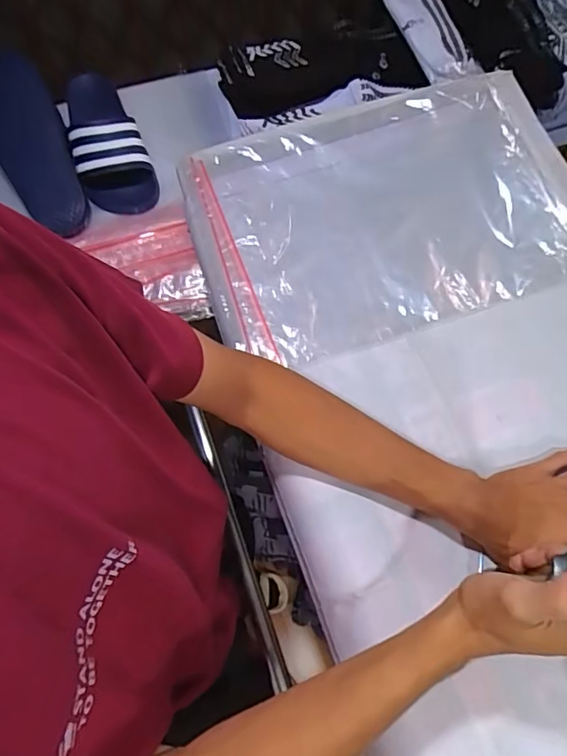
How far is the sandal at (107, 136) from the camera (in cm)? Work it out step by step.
Endpoints: (79, 75), (132, 214)
Actual span ≈ 21.0 cm
Apparent span = √((132 − 79)² + (214 − 75)²) = 149 px
Focal length ≈ 530 px
Depth = focal length × actual span ÷ apparent span = 530 × 21.0 ÷ 149 = 74.7 cm
